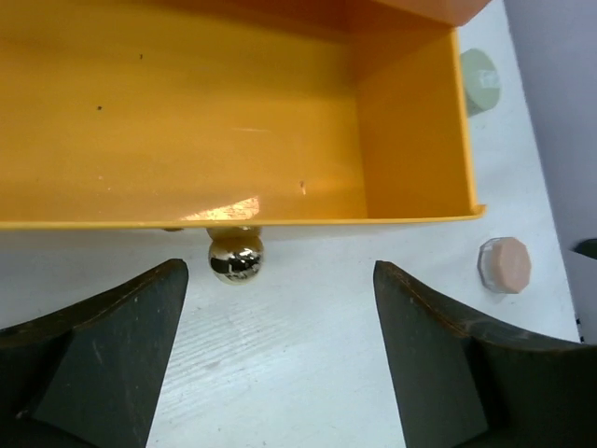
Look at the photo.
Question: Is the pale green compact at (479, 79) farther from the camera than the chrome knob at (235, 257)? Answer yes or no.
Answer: yes

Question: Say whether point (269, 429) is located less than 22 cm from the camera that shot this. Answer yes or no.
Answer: no

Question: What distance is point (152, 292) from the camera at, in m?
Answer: Estimated at 0.118 m.

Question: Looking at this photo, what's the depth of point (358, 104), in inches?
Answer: Maybe 9.1 in.

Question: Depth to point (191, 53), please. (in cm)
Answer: The camera is 18.4 cm from point (191, 53).

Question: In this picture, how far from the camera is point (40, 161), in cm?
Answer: About 15.1 cm.

